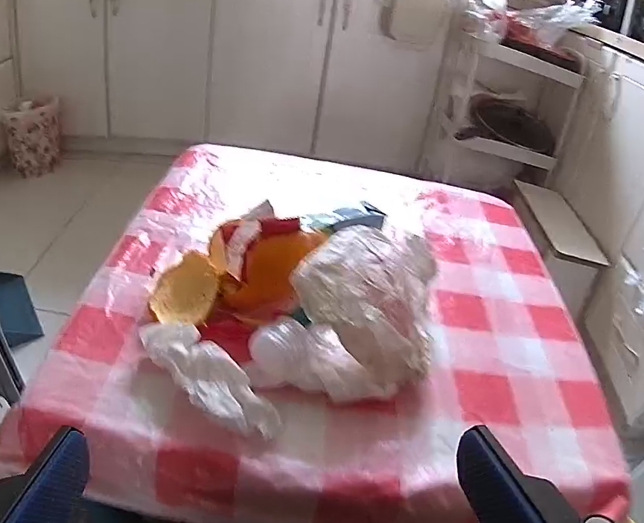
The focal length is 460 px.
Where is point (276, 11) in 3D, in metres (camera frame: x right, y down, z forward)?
(-0.120, -0.786, 1.274)

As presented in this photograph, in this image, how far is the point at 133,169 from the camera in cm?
149.0

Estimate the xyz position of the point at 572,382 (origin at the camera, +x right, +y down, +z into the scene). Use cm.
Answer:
(24.8, 11.1, 38.6)

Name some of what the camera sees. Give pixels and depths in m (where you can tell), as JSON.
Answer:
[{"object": "red-and-white checked cloth", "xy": [497, 353], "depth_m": 0.407}, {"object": "floral waste basket", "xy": [33, 134], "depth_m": 1.287}, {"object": "big crumpled clear plastic bag", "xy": [371, 294]}]

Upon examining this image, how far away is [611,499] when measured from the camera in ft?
0.93

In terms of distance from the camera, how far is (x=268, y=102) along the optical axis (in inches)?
57.30

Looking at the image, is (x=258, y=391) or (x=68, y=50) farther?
(x=68, y=50)

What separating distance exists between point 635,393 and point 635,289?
0.767ft

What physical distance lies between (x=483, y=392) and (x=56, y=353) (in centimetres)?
35.5

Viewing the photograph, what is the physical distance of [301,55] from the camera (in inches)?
53.53

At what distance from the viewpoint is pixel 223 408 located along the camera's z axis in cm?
27.5

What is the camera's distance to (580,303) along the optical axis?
1.06 meters

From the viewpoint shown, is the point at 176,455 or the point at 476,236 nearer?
the point at 176,455

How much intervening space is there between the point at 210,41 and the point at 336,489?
141.1 centimetres

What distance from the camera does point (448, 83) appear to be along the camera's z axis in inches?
53.23

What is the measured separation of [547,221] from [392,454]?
0.99 metres

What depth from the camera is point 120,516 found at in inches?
14.86
